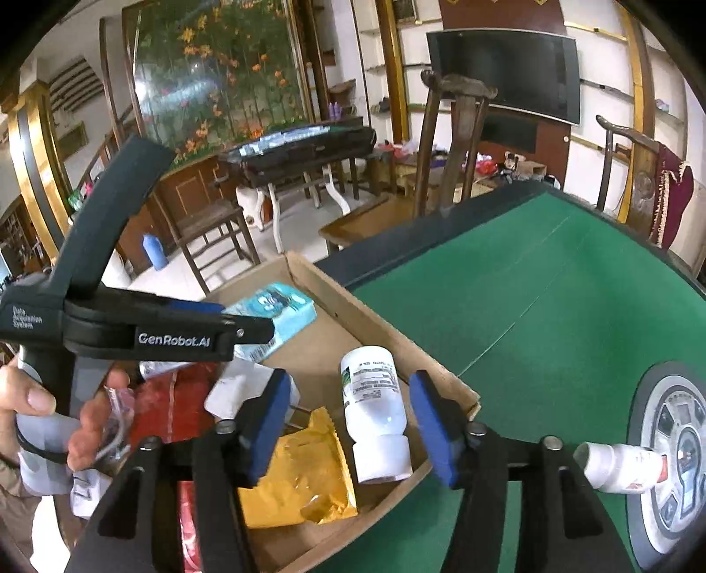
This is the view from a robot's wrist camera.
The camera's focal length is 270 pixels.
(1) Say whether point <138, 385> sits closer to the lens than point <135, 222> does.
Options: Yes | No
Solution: Yes
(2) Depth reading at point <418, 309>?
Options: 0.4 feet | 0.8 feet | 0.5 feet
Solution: 0.8 feet
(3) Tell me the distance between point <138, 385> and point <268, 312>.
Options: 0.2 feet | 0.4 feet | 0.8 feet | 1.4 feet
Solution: 0.4 feet
